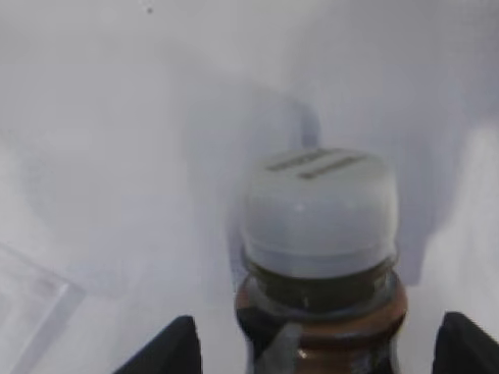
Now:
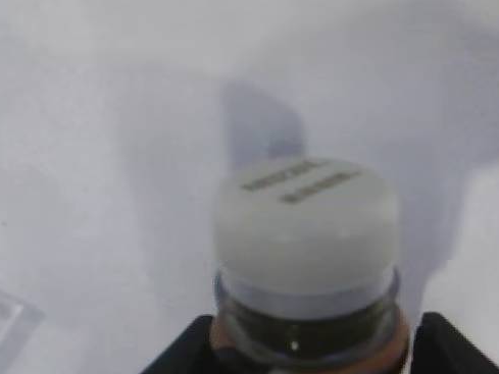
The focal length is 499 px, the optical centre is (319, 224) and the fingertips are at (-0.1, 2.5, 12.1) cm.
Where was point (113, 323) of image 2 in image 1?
[149, 300]
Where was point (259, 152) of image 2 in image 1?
[281, 146]
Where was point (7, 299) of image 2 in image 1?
[54, 278]
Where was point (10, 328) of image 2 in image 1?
[56, 304]
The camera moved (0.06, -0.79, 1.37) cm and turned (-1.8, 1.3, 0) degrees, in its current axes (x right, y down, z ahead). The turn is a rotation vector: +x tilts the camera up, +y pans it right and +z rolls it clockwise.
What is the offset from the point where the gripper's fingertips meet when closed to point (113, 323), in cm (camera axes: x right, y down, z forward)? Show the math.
In image 1: (149, 300)
Lens distortion: small
Corrected for the turn = (149, 300) rotated by (1.8, -1.3, 0) degrees = (137, 285)
Shift in y = 285 - 323 = -38 px
Pixels from centre = 285 - 224 = 61 px
Depth = (focal length · move down - pixels from centre · move ahead) / shift = (499 · (-0.79) - 61 · 1.37) / (-38) = (-394.21 - 83.57) / (-38) = -477.78 / (-38) = 12.6 cm
Right of the camera = (x - centre x) · depth / focal length = (113 - 319) · 12.6 / 499 = -5.2 cm
Down from the camera = (y - centre y) · depth / focal length = (323 - 224) · 12.6 / 499 = 2.5 cm
Offset = (right, down, depth) - fingertips = (-5.2, 2.5, 12.6) - (-0.1, 2.5, 12.1) = (-5.1, 0.0, 0.5) cm
Between the fingers? no
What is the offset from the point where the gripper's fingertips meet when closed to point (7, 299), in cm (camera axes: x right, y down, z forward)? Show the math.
In image 1: (54, 278)
Lens distortion: small
Corrected for the turn = (54, 278) rotated by (1.8, -1.3, 0) degrees = (40, 263)
Shift in y = 263 - 299 = -36 px
Pixels from centre = 263 - 224 = 39 px
Depth = (focal length · move down - pixels from centre · move ahead) / shift = (499 · (-0.79) - 39 · 1.37) / (-36) = (-394.21 - 53.43) / (-36) = -447.64 / (-36) = 12.4 cm
Right of the camera = (x - centre x) · depth / focal length = (7 - 319) · 12.4 / 499 = -7.8 cm
Down from the camera = (y - centre y) · depth / focal length = (299 - 224) · 12.4 / 499 = 1.9 cm
Offset = (right, down, depth) - fingertips = (-7.8, 1.9, 12.4) - (-0.1, 2.5, 12.1) = (-7.7, -0.6, 0.3) cm
Between the fingers? no
